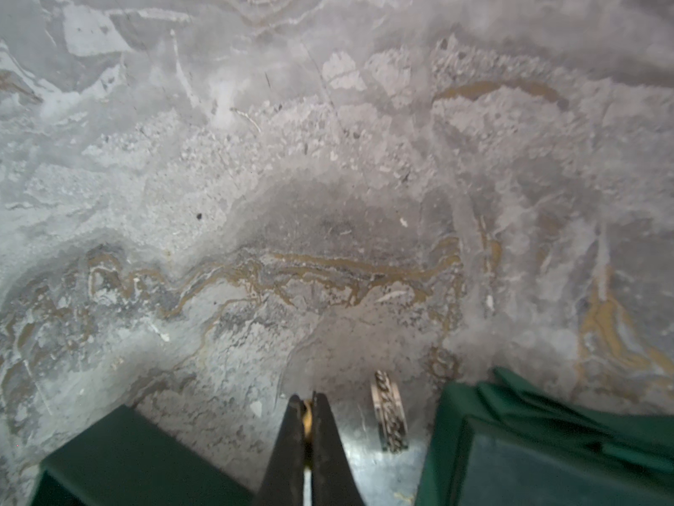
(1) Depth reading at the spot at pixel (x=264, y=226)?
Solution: 11.0 cm.
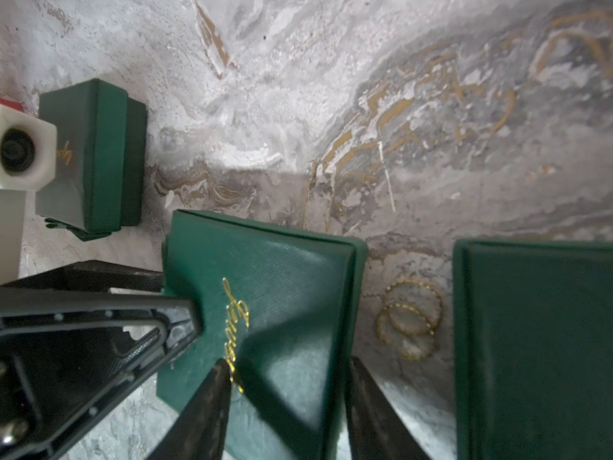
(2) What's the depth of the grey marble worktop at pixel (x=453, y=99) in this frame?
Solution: 9.8 cm.
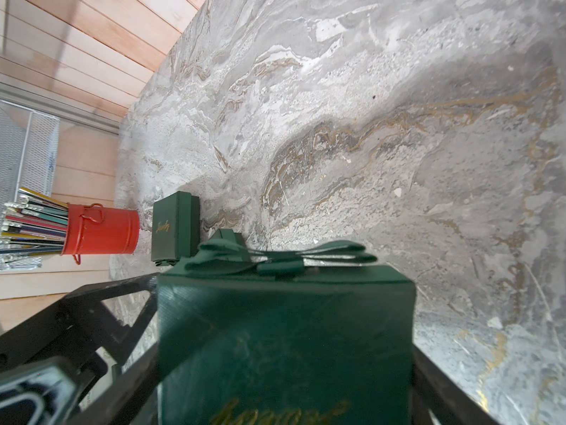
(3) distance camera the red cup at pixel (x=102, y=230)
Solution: 45.7 cm.
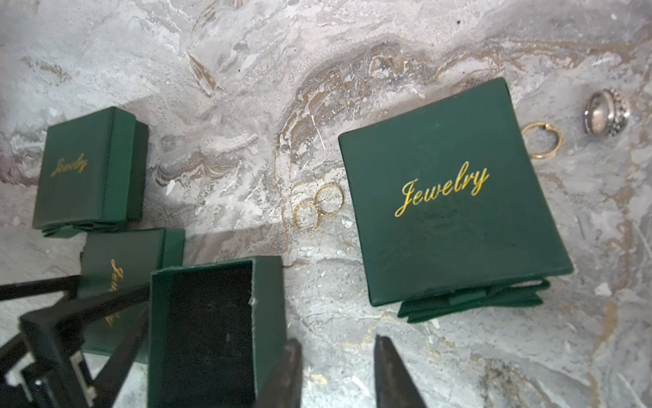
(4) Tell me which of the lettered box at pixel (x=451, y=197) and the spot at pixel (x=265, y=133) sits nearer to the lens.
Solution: The lettered box at pixel (x=451, y=197).
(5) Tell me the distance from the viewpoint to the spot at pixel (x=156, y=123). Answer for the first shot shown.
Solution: 11.2 cm.
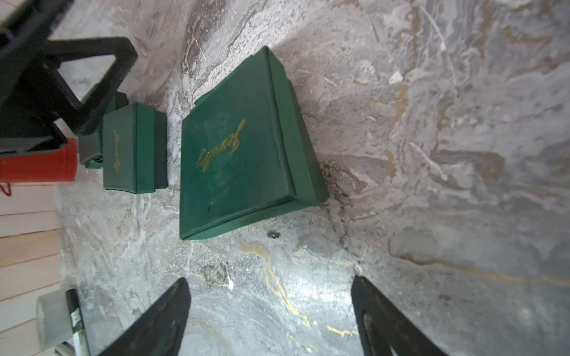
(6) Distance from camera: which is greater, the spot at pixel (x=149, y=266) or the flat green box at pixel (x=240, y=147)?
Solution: The spot at pixel (x=149, y=266).
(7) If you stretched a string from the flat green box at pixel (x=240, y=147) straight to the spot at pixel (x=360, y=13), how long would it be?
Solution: 10.5 cm.
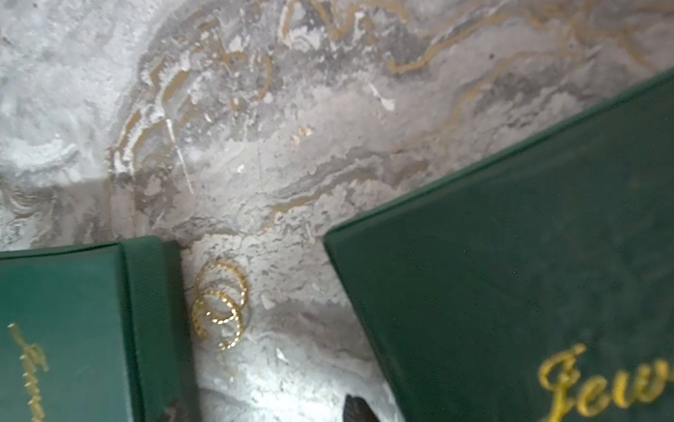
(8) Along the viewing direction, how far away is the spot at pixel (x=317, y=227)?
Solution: 11.3 cm.
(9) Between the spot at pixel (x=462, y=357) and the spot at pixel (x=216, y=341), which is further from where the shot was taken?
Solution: The spot at pixel (x=216, y=341).
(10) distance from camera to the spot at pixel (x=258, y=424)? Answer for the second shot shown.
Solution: 9.5 cm.
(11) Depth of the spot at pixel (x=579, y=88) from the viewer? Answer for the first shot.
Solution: 9.9 cm.
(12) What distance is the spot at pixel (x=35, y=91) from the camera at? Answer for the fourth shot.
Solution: 36.1 cm.
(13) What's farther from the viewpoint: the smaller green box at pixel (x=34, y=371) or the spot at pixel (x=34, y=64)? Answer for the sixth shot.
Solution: The spot at pixel (x=34, y=64).
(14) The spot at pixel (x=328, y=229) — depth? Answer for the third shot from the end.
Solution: 19.4 cm.
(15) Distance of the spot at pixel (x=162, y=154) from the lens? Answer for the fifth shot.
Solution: 22.5 cm.
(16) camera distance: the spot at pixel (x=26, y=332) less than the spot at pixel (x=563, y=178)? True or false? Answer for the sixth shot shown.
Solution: False.
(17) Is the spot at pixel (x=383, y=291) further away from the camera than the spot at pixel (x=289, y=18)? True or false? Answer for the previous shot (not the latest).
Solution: False.
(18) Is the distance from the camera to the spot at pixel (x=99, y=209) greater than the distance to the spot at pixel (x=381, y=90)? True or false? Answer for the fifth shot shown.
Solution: True.
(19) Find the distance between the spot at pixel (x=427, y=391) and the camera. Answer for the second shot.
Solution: 10.2 cm.
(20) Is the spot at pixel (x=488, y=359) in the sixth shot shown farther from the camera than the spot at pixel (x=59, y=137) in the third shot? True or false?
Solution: False.
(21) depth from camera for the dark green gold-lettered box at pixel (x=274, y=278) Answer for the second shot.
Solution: 9.2 cm.
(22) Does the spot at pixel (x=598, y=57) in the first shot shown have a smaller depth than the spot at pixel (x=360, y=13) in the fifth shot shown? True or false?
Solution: True.
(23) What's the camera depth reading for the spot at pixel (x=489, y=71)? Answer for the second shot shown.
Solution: 9.3 cm.
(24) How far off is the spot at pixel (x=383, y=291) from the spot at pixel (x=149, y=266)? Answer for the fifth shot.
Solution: 26.4 cm.
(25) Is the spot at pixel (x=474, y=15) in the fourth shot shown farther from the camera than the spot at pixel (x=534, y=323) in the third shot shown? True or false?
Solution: True.
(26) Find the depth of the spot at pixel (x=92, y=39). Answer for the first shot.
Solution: 11.4 cm.
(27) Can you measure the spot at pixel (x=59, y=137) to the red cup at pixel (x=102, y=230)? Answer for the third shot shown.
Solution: 36.8 cm.
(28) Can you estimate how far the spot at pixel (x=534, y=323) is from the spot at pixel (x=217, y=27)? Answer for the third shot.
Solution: 47.2 cm.
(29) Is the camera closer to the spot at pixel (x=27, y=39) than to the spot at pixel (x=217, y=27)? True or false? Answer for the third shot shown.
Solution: False.
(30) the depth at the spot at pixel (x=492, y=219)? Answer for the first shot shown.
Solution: 10.2 cm.
